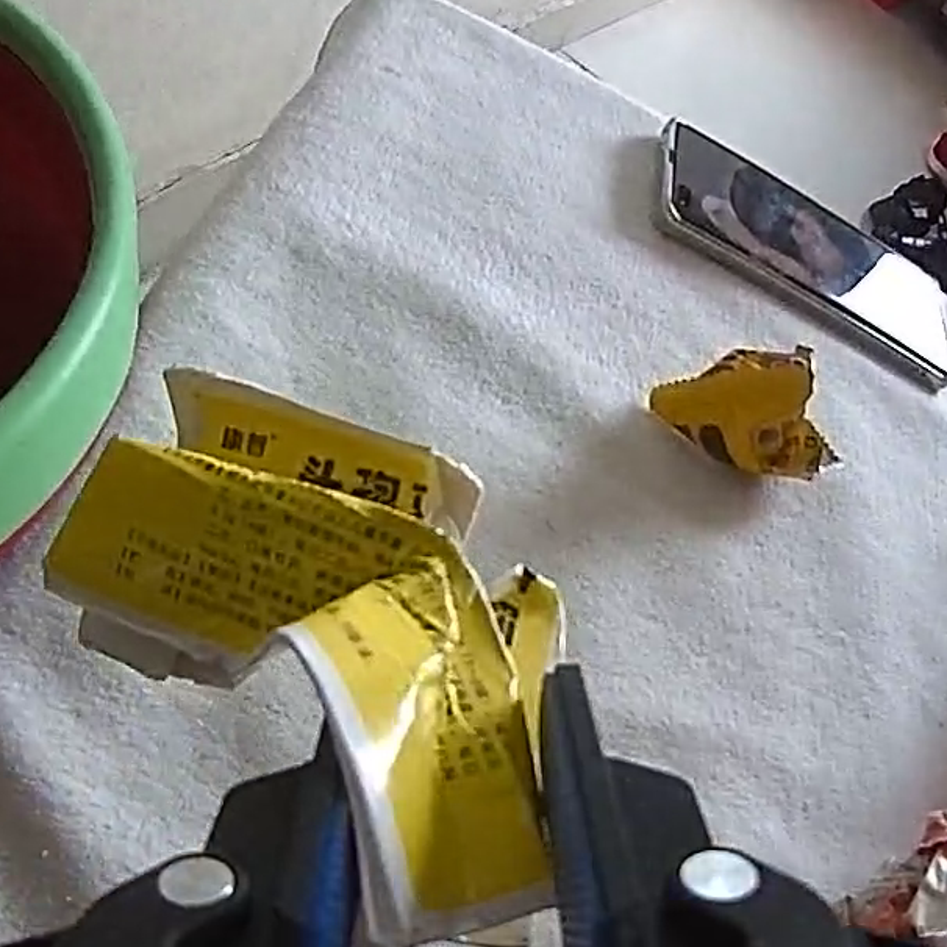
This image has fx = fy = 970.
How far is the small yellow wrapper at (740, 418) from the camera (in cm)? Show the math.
True span ≈ 3.8 cm
Edges: (725, 355), (754, 474)
Span in the image = sqrt((754 - 725)^2 + (474 - 355)^2) = 122 px
Distance from the camera = focal length * true span / span in the image = 970 * 3.8 / 122 = 30.2 cm
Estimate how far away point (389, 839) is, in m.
0.10
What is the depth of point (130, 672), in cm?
19.9
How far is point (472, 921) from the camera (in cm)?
9.9
